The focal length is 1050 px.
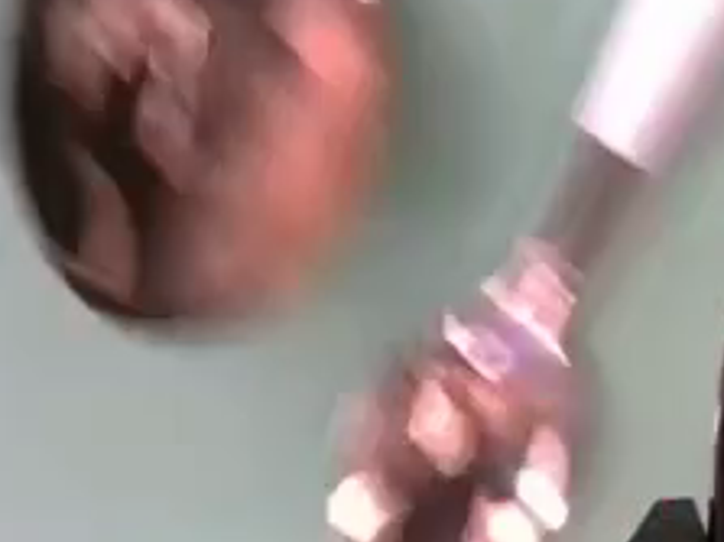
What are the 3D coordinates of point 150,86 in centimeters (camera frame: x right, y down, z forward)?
(-2.0, -1.8, 11.6)

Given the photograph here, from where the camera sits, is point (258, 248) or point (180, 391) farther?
point (180, 391)

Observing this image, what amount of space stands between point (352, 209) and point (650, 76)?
0.130 feet

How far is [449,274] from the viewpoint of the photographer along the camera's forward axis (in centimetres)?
13.7

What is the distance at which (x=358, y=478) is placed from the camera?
0.482ft

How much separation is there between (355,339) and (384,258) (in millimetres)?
12

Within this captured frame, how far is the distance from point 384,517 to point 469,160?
5.0 cm

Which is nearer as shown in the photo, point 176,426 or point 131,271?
point 131,271

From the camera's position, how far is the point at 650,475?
0.476 ft

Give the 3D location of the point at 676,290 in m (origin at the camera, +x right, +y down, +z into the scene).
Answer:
(0.042, 0.002, 0.136)

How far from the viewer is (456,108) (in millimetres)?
130

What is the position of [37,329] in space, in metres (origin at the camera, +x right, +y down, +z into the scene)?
(-0.039, 0.008, 0.144)

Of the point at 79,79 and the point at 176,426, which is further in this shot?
the point at 176,426

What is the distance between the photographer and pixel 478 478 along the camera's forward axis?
14.0 cm

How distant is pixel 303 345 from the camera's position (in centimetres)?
14.2

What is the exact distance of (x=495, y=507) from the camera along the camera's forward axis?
14.1 cm

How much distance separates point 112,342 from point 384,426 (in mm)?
36

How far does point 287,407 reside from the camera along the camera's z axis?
0.477 feet

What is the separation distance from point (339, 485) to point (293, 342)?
2.2 cm

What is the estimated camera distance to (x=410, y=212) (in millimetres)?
135
